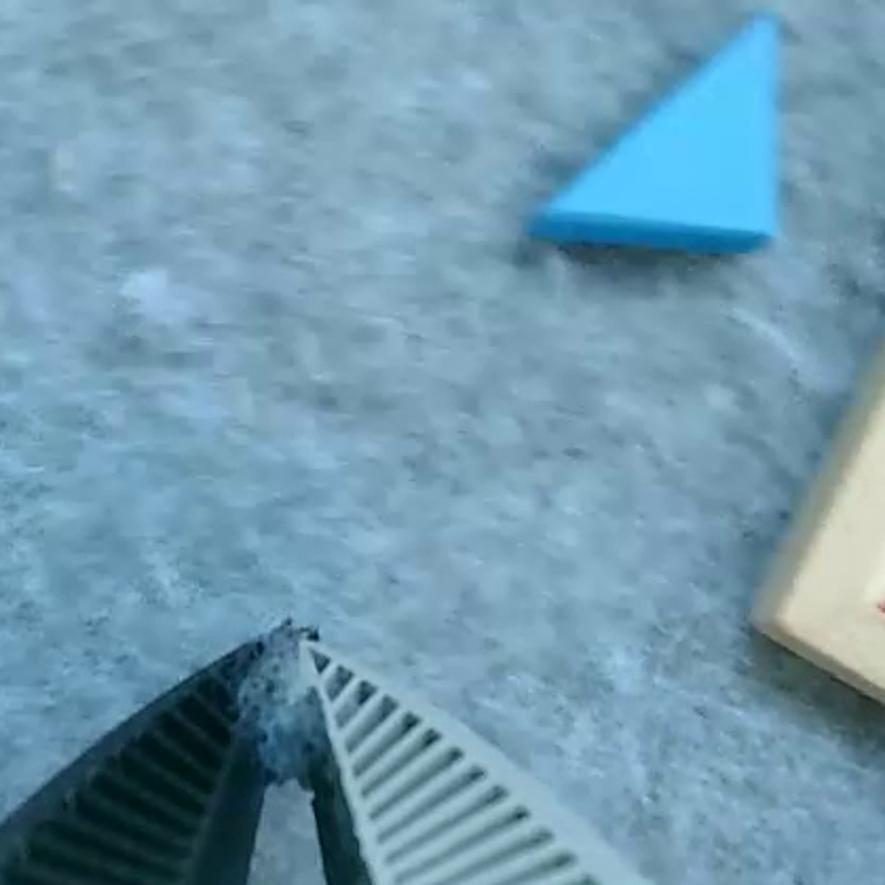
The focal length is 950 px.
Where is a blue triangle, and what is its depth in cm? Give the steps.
Location: (687, 159)
Endpoints: (642, 116), (757, 245)
Apparent span = √((757 − 642)² + (245 − 116)²) = 173 px
Physical span ≈ 2.4 cm
Distance = focal length × physical span / apparent span = 950 × 2.4 / 173 = 13.2 cm
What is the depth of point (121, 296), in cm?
13.2
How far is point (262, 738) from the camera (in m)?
0.113
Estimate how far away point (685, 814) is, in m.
0.132
